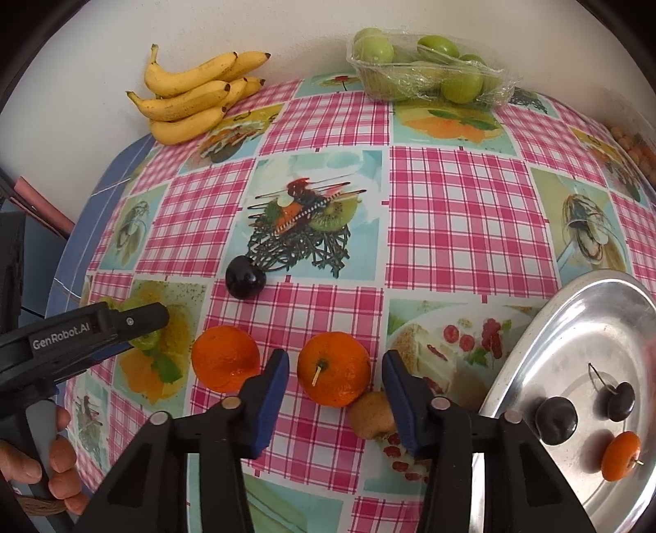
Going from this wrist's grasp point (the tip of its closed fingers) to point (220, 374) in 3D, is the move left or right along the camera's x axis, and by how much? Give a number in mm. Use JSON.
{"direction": "left", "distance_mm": 61}

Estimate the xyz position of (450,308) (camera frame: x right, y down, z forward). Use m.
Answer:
(0.068, 0.011, 0.134)

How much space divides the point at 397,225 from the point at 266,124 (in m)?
0.20

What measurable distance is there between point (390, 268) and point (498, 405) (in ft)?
0.32

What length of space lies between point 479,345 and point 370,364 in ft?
0.21

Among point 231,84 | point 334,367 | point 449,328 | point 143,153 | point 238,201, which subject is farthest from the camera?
point 143,153

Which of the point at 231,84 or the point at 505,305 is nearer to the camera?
the point at 505,305

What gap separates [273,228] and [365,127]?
0.423ft

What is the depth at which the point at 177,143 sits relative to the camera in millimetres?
283

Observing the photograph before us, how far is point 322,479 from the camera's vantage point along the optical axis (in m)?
0.12

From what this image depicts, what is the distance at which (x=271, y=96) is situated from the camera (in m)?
0.27

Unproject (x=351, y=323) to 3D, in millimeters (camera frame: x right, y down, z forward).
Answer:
(11, 20, 144)

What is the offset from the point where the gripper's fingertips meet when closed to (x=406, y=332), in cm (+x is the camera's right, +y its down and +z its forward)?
(4.0, -1.2, 0.6)

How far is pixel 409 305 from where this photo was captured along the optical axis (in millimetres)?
139

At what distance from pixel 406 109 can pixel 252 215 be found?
185 mm

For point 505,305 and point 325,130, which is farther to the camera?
point 325,130

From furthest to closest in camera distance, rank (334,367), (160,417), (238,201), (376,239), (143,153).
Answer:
(143,153) > (238,201) > (376,239) > (334,367) > (160,417)

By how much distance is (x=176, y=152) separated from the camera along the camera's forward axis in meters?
0.28

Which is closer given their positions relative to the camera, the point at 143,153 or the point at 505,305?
the point at 505,305

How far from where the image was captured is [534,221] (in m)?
0.14

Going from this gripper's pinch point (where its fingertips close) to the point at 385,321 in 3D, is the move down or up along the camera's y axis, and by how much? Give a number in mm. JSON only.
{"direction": "up", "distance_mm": 18}

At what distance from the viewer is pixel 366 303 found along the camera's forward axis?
146 millimetres

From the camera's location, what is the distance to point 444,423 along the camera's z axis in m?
0.07

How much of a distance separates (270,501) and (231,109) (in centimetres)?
45.4

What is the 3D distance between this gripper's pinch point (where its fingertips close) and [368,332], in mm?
25

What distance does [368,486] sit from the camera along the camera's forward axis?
0.355ft

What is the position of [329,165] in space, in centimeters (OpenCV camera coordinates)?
(-0.3, -10.2, 18.9)
